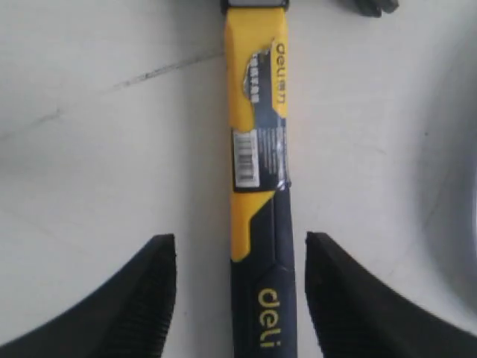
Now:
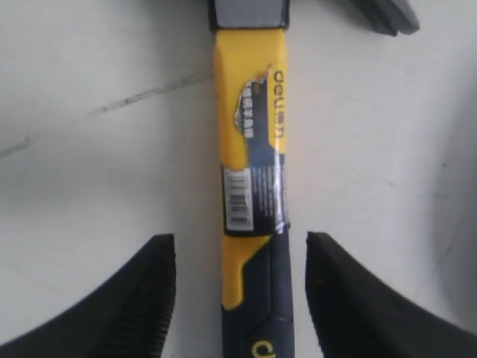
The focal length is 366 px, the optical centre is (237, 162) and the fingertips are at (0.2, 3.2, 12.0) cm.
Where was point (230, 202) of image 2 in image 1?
[239, 161]
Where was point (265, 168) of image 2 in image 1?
[269, 130]
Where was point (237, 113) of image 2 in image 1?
[245, 81]
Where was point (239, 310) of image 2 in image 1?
[246, 261]
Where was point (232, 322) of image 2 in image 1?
[240, 272]
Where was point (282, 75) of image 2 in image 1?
[283, 48]
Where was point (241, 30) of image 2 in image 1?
[248, 8]
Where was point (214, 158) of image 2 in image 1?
[224, 126]
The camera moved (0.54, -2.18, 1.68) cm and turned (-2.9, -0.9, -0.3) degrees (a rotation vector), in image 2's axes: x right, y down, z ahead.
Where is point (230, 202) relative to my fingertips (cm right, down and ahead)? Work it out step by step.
In image 1: (239, 161)
Lens distortion: small
Without the rotation = (239, 161) rotated by (2.9, 0.9, 0.3) degrees = (245, 142)
Parallax in y = 142 − 202 = -60 px
Pixels from centre = 142 − 162 = -20 px
Depth = (focal length × move down − pixels from centre × move ahead) ÷ parallax = (366 × (-2.18) − (-20) × 1.68) ÷ (-60) = (-797.88 − (-33.6)) ÷ (-60) = -764.28 ÷ (-60) = 12.7 cm
Right of the camera = (x − centre x) × depth ÷ focal length = (230 − 237) × 12.7 ÷ 366 = -0.2 cm
Down from the camera = (y − centre y) × depth ÷ focal length = (202 − 162) × 12.7 ÷ 366 = 1.4 cm
From the fingertips = (right, down, depth) − fingertips = (-0.2, 1.4, 12.7) − (0.2, 3.2, 12.0) = (-0.4, -1.8, 0.7) cm
If I closed now, would that point be between the fingertips? maybe
